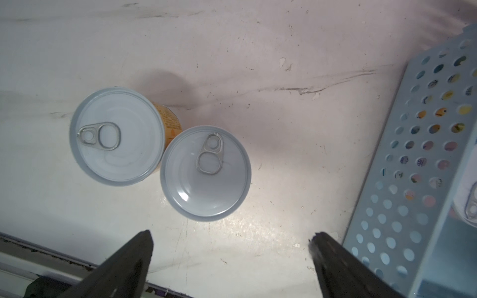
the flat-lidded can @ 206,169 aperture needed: 0.074 meters
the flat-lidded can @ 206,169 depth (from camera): 0.138 meters
